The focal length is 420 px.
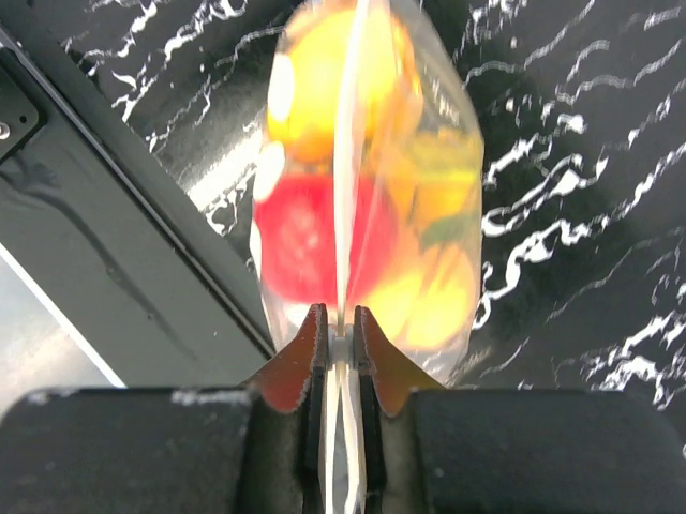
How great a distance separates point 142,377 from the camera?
380 millimetres

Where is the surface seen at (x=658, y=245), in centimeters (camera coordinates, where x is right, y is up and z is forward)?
(26.0, 1.3, 34.6)

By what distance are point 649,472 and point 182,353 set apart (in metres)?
0.391

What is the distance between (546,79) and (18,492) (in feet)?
1.293

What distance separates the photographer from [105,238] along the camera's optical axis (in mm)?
369

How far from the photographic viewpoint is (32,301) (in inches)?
14.93

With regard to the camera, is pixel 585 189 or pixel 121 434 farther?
pixel 585 189

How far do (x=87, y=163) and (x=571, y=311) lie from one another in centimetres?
43.8

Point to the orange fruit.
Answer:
[311,96]

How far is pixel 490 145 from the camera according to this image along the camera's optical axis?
13.58 inches

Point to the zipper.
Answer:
(349, 161)

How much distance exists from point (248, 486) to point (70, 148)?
0.412 m

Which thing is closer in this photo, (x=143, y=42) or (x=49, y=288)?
(x=143, y=42)

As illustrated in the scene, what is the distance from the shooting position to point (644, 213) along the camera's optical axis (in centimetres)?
34.4

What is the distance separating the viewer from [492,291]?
35.8 cm

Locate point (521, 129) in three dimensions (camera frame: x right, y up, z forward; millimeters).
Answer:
(143, 109, 342)

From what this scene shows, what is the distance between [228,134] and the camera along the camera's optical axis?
35.6 centimetres

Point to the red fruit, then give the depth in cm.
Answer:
[303,241], 19.6 cm

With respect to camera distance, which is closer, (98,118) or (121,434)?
(121,434)

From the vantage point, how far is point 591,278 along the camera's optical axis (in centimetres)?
35.2
